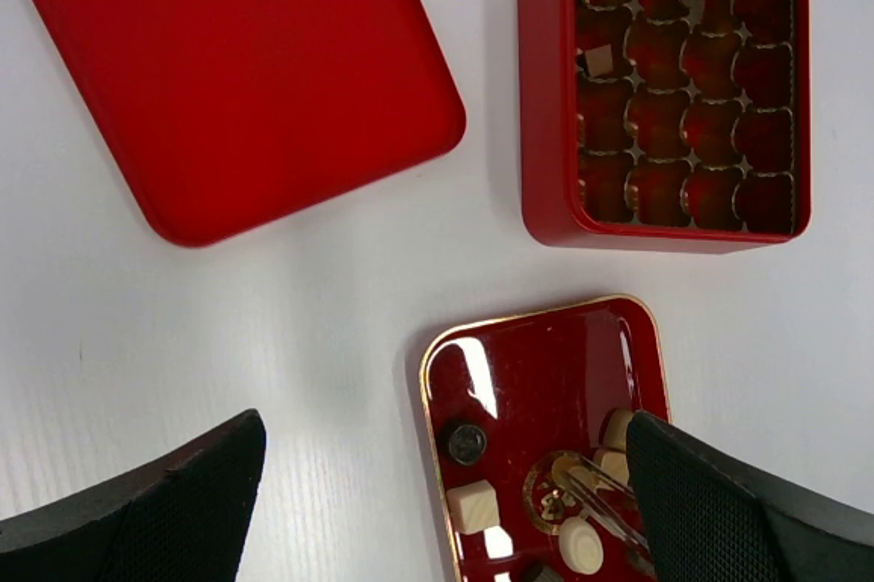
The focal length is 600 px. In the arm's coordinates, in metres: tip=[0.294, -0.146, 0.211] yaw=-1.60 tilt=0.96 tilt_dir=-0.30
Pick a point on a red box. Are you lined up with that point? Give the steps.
Red box: at (761, 65)
Going straight down, the gripper lands at: (324, 400)
Gap right in the image ≈ 0.273 m
Gap up in the image ≈ 0.216 m
Image right, in the arm's axes = (cos(yaw), sin(yaw)) = (cos(-1.60), sin(-1.60)) = (-0.029, -1.000)
Image up, in the arm's axes = (-sin(yaw), cos(yaw)) = (1.000, -0.029)
Move = gap right × image right + gap up × image up = 0.273 × (-0.029, -1.000) + 0.216 × (1.000, -0.029) = (0.208, -0.279) m
Target = tip + move = (0.294, -0.146) + (0.208, -0.279) = (0.502, -0.425) m
Length of the move = √(0.208² + (-0.279)²) = 0.348 m
Lined up (within 0.02 m)? 0.348 ≥ 0.02, so no
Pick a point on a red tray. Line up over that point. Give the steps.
Red tray: at (242, 108)
Going straight down, the gripper lands at: (324, 400)
Gap right in the image ≈ -0.045 m
Gap up in the image ≈ 0.156 m
Image right, in the arm's axes = (cos(yaw), sin(yaw)) = (cos(-1.60), sin(-1.60)) = (-0.029, -1.000)
Image up, in the arm's axes = (-sin(yaw), cos(yaw)) = (1.000, -0.029)
Move = gap right × image right + gap up × image up = -0.045 × (-0.029, -1.000) + 0.156 × (1.000, -0.029) = (0.157, 0.040) m
Target = tip + move = (0.294, -0.146) + (0.157, 0.040) = (0.451, -0.106) m
Length of the move = √(0.157² + 0.040²) = 0.162 m
Lined up before moving (within 0.02 m)? 0.162 ≥ 0.02, so no
